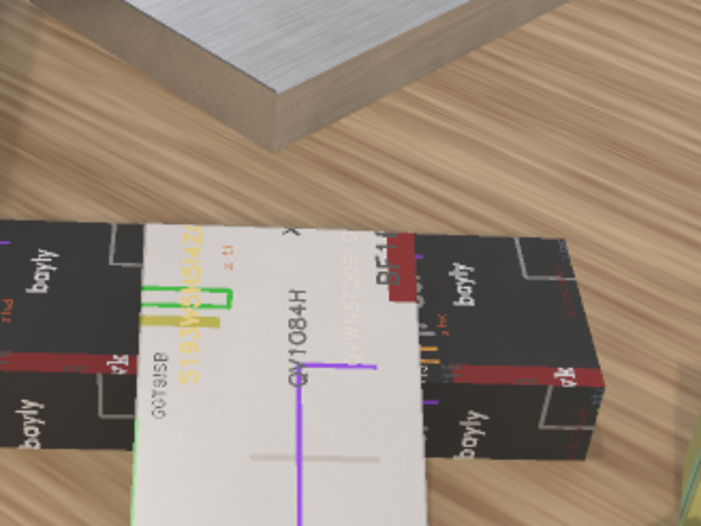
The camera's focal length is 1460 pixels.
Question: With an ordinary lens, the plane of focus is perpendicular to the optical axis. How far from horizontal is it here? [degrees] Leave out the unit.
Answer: 52

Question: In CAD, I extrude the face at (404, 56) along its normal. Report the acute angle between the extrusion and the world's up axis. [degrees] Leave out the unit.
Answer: 90

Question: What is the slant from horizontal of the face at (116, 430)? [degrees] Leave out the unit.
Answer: 90

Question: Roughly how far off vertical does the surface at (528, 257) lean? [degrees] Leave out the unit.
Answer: 90

